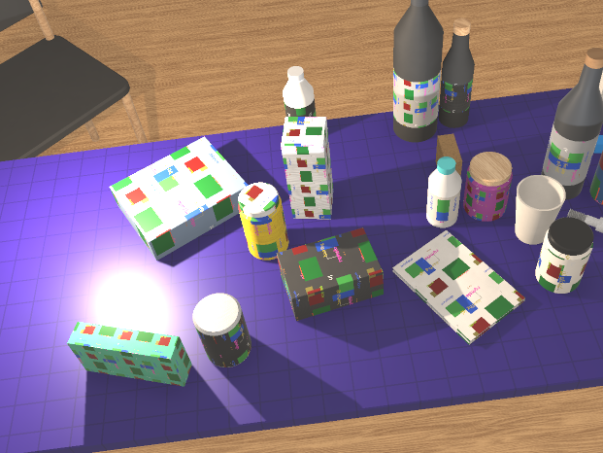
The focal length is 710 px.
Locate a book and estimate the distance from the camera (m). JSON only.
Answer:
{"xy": [458, 286], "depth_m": 1.174}

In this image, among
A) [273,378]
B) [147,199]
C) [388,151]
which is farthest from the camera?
[388,151]

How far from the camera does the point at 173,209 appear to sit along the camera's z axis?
127.7 cm

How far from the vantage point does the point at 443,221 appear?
124.8 cm

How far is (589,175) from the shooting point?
1.305m

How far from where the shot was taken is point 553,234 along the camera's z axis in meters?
1.084

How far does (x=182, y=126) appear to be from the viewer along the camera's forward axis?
2644 mm

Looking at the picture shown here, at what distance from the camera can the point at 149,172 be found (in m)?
1.340

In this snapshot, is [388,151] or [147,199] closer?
[147,199]

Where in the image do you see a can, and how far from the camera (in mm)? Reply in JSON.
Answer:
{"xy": [222, 330], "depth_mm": 1052}

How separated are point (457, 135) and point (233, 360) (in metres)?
0.637

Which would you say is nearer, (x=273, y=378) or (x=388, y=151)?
(x=273, y=378)

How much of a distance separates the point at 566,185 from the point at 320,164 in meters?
0.442

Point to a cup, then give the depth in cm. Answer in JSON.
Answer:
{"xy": [537, 197], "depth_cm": 121.2}

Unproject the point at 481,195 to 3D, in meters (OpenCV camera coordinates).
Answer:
(0.308, -0.052, 1.208)

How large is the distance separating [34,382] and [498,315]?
2.468 ft

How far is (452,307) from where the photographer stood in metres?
1.150

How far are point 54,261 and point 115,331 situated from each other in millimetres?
285

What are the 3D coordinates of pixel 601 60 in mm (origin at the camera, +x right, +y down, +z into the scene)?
(453, -250, 1056)

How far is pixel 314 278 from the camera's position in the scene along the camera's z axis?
3.748 feet
